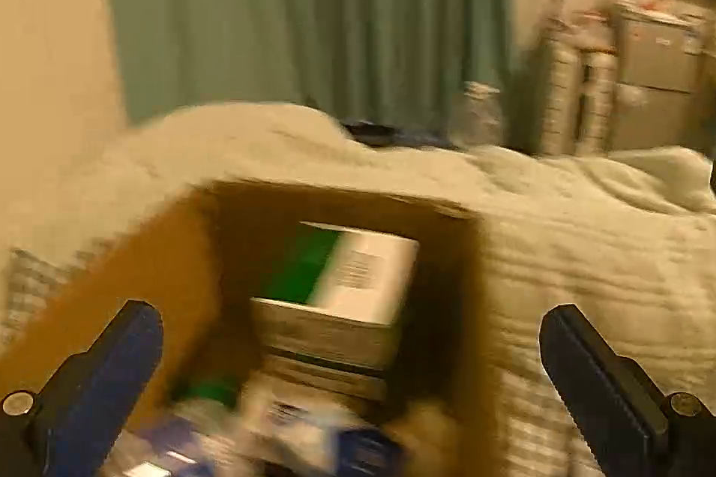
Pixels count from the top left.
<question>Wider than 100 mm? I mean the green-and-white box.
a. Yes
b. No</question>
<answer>b. No</answer>
